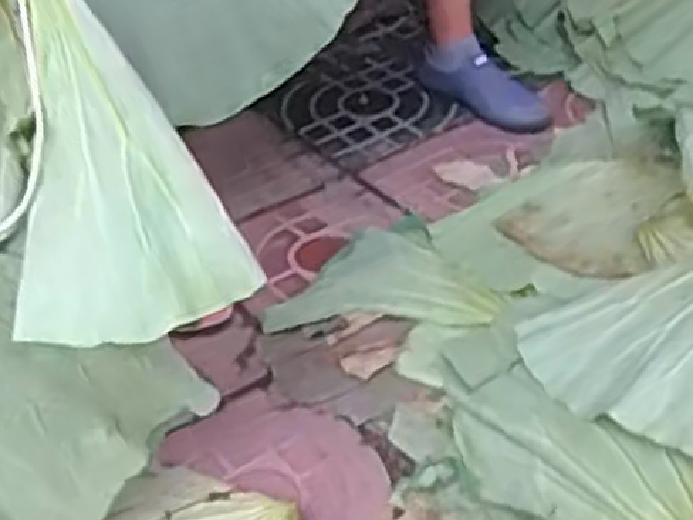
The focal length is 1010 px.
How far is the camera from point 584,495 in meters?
0.931

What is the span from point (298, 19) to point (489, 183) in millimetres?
414

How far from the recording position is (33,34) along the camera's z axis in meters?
0.767

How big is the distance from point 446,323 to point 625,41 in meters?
0.780

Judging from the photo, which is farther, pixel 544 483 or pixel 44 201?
pixel 544 483

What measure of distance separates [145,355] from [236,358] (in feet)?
1.121

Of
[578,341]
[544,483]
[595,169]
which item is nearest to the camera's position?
[544,483]

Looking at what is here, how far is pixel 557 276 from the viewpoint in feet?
4.154

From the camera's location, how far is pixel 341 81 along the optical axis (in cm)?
190.0

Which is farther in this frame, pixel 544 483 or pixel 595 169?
pixel 595 169

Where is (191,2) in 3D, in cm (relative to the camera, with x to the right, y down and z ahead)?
(-20.4, -33.7, 130.7)

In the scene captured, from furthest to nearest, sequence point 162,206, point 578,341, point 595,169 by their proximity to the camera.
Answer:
point 595,169, point 578,341, point 162,206

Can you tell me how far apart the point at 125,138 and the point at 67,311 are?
13.4 centimetres

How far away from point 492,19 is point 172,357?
119.5 centimetres

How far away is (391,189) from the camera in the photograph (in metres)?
1.575

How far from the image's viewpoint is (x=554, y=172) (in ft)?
4.625

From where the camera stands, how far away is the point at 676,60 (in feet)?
5.970

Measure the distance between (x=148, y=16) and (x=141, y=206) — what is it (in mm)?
661

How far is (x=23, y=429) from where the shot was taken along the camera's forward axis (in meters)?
0.910

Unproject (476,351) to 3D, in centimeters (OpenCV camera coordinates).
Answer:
(15.0, 10.6, 119.6)

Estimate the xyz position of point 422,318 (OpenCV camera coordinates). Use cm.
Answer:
(9.2, 7.2, 126.4)

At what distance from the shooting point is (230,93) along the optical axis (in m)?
1.305

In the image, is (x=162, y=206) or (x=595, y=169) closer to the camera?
(x=162, y=206)
